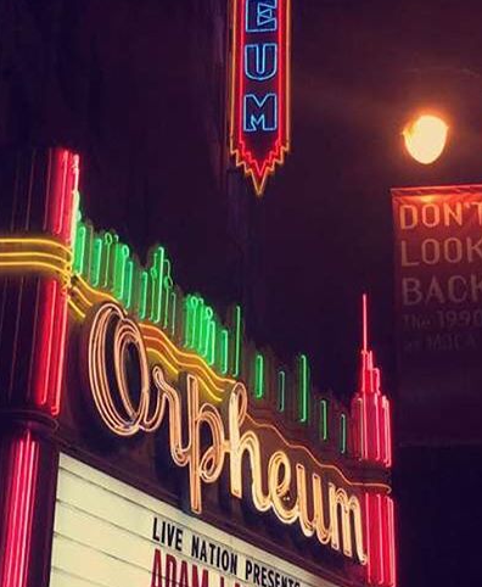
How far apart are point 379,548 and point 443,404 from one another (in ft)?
28.7

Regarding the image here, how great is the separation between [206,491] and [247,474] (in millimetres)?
934

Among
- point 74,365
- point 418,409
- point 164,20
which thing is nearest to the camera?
point 418,409

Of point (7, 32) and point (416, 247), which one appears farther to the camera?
point (7, 32)

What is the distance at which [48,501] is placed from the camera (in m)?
13.4

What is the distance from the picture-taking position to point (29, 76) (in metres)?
18.4

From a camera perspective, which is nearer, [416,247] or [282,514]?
[416,247]

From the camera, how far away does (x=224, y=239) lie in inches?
1215

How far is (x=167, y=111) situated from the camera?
27.1 metres

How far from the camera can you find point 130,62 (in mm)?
24403

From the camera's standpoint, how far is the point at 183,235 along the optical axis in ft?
90.5

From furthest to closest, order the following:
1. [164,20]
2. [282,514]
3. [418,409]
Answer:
[164,20] → [282,514] → [418,409]

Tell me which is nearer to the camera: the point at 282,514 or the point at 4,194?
the point at 4,194

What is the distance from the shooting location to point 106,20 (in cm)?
2311

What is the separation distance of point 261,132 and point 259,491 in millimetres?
7854

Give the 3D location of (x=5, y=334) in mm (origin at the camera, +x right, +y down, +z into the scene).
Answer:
(-2713, 470, 14153)

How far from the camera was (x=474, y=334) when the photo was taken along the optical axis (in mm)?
13114

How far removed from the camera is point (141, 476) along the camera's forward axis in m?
15.4

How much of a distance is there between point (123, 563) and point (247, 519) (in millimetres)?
3348

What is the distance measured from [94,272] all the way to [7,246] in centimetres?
121

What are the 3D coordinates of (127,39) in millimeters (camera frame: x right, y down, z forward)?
(-2242, -4998, 24276)

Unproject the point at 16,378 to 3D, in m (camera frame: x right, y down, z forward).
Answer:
(-2.53, 0.95, 13.86)

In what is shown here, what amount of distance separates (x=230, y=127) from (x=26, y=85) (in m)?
5.76
